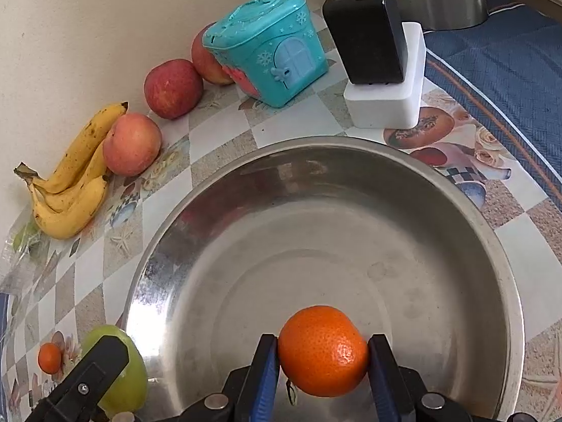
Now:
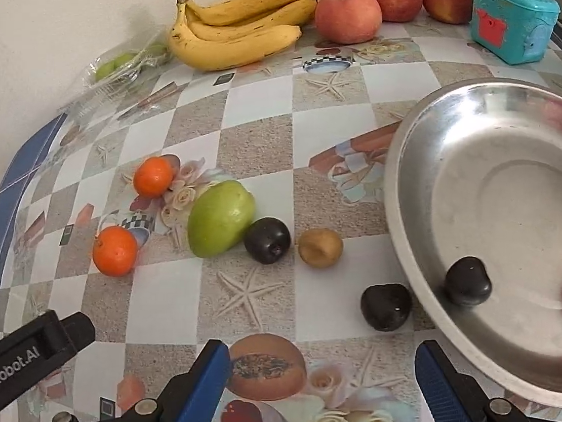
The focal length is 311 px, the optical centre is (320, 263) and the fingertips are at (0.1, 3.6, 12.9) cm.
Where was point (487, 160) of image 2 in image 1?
[227, 281]
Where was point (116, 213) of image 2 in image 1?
[47, 382]
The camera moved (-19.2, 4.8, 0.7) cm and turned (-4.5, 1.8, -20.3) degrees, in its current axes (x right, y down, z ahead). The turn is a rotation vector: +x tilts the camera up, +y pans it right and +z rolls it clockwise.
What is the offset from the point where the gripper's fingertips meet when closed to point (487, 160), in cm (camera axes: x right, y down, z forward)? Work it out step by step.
In image 1: (227, 281)
Lens distortion: too large to triangulate
Depth ≈ 19.6 cm
Right of the camera ≈ 12.4 cm
Down from the camera ≈ -7.6 cm
From the fingertips = (right, down, depth) − fingertips = (12.4, -7.6, 19.6) − (0.1, 3.6, 12.9) = (12.3, -11.2, 6.7) cm
Is that point where the fingertips would close? no
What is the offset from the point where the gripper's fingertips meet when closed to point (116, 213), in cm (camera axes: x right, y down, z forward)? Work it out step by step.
In image 1: (47, 382)
Lens distortion: too large to triangulate
Depth ≈ 24.7 cm
Right of the camera ≈ -19.3 cm
Down from the camera ≈ -4.8 cm
From the fingertips = (right, down, depth) − fingertips = (-19.3, -4.8, 24.7) − (0.1, 3.6, 12.9) = (-19.4, -8.4, 11.8) cm
Is that point where the fingertips would close? no
